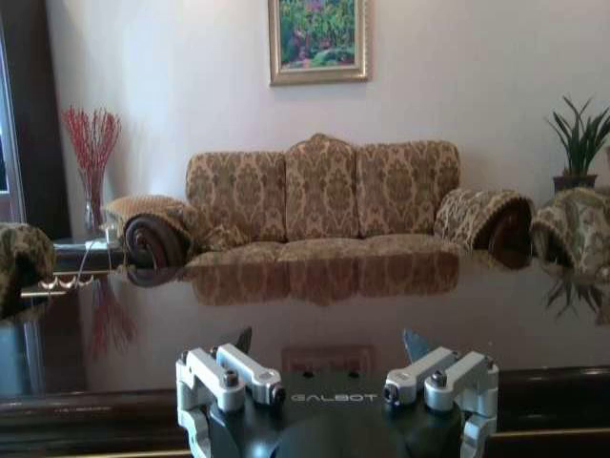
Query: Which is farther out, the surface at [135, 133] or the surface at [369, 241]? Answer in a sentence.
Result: In this photo, of the surface at [135, 133] and the surface at [369, 241], the more distant one is the surface at [135, 133].
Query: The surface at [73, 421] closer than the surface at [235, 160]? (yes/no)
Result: Yes
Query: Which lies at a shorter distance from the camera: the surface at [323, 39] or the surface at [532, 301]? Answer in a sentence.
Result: In this photo, of the surface at [323, 39] and the surface at [532, 301], the one closer to the camera is the surface at [532, 301].
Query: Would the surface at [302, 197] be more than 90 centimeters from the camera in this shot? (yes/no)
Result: Yes
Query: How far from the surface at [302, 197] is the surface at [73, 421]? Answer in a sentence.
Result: The straight-line distance between the surface at [73, 421] and the surface at [302, 197] is 187 centimeters.
